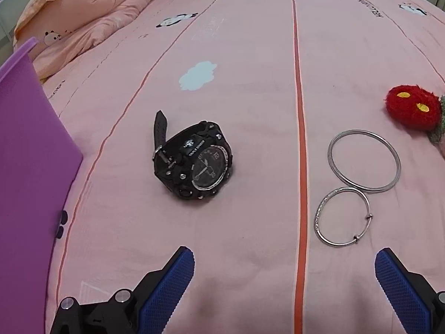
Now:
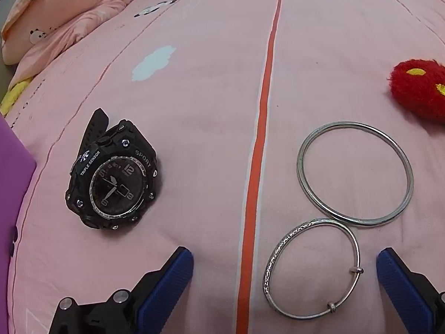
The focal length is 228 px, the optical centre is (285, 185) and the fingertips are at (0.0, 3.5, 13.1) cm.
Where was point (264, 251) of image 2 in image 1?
[313, 206]
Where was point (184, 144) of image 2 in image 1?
[247, 141]
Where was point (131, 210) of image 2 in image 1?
[214, 185]
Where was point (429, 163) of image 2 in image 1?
[411, 156]
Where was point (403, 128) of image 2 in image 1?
[394, 134]
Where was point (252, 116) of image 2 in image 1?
[294, 124]
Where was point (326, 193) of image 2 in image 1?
[347, 172]
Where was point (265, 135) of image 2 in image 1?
[305, 137]
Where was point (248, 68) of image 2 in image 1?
[283, 88]
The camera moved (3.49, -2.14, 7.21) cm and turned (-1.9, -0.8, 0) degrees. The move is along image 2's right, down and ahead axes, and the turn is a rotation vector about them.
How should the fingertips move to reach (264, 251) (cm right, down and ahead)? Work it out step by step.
In image 1: (313, 206)
Lens distortion: small
Without the rotation = (313, 206) rotated by (1.9, 0.8, 0) degrees = (316, 198)
Parallax in y = 198 − 251 = -53 px
Pixels from centre = 198 − 185 = 13 px
Depth = (focal length × move down − pixels from centre × move ahead) ÷ parallax = (228 × (-2.14) − 13 × 7.21) ÷ (-53) = (-487.92 − 93.73) ÷ (-53) = -581.65 ÷ (-53) = 11.0 cm
Right of the camera = (x − centre x) × depth ÷ focal length = (264 − 285) × 11.0 ÷ 228 = -1.0 cm
Down from the camera = (y − centre y) × depth ÷ focal length = (251 − 185) × 11.0 ÷ 228 = 3.2 cm
Offset = (right, down, depth) − fingertips = (-1.0, 3.2, 11.0) − (0.0, 3.5, 13.1) = (-1.0, -0.3, -2.1) cm
Is that point where the fingertips would close? yes
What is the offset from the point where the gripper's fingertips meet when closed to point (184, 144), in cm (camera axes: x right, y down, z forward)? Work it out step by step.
In image 1: (247, 141)
Lens distortion: too large to triangulate
Depth by eye ≈ 14.3 cm
Right of the camera ≈ -6.9 cm
Down from the camera ≈ -2.8 cm
Offset = (right, down, depth) − fingertips = (-6.9, -2.8, 14.3) − (0.0, 3.5, 13.1) = (-6.9, -6.3, 1.2) cm
Is that point where the fingertips would close? no
